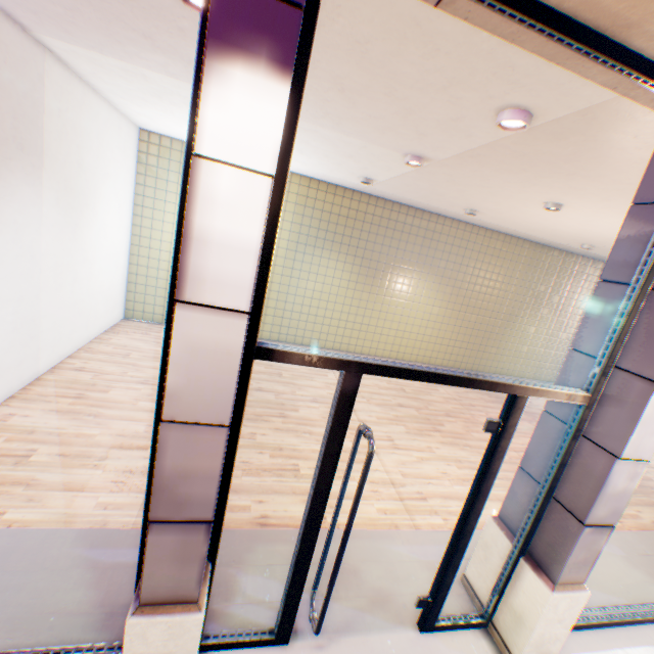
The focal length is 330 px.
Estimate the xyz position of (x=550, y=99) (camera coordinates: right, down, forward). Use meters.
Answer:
(1.77, -1.80, 2.59)

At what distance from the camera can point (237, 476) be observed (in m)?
3.99

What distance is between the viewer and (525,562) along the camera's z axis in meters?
2.69

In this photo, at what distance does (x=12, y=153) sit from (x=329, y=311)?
22.5 ft

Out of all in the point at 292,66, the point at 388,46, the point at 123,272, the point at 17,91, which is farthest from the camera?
the point at 123,272

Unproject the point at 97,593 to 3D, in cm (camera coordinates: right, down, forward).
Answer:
(-176, 204, 250)

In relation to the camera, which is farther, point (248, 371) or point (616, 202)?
point (616, 202)

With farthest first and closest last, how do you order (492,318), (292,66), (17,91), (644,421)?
(492,318)
(17,91)
(644,421)
(292,66)

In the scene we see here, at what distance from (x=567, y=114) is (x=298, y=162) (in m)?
5.12

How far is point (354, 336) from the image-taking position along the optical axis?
970 cm

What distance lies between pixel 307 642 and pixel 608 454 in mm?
2620

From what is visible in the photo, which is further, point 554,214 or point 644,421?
point 554,214

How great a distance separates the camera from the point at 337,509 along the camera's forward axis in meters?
2.37

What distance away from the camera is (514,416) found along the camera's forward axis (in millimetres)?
2283

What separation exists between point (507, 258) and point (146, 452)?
10433 mm

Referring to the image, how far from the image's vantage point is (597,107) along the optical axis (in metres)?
2.55

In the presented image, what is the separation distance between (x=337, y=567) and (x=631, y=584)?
4012 mm

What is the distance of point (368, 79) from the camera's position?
115 inches

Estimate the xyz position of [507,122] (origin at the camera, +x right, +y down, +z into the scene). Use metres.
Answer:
(1.61, -1.83, 2.92)

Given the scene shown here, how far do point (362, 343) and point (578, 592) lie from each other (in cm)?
751

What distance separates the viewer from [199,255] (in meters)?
1.33

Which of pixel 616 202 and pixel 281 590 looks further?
pixel 616 202

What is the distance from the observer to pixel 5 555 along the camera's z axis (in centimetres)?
261
